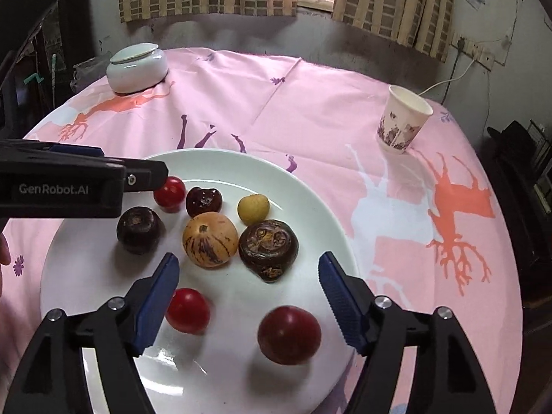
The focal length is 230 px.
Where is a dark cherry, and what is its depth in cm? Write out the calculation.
Position in the image: (203, 200)
Endpoints: (185, 203), (221, 196)
Span in the image = √((221 - 185)² + (203 - 196)²) = 37 px
Real span ≈ 3.2 cm
Depth = focal length · real span / span in the image = 230 · 3.2 / 37 = 19.9 cm
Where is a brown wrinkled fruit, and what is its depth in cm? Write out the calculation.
Position in the image: (267, 246)
Endpoints: (246, 228), (290, 266)
Span in the image = √((290 - 246)² + (266 - 228)²) = 58 px
Real span ≈ 4.3 cm
Depth = focal length · real span / span in the image = 230 · 4.3 / 58 = 17.1 cm
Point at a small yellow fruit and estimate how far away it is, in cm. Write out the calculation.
Position in the image: (253, 209)
Endpoints: (238, 214), (270, 203)
Span in the image = √((270 - 238)² + (214 - 203)²) = 34 px
Real span ≈ 2.8 cm
Depth = focal length · real span / span in the image = 230 · 2.8 / 34 = 18.9 cm
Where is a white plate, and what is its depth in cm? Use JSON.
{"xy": [322, 221], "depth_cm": 18.4}
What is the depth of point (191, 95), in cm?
37.1
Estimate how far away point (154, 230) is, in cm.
18.0
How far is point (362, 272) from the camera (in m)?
0.178
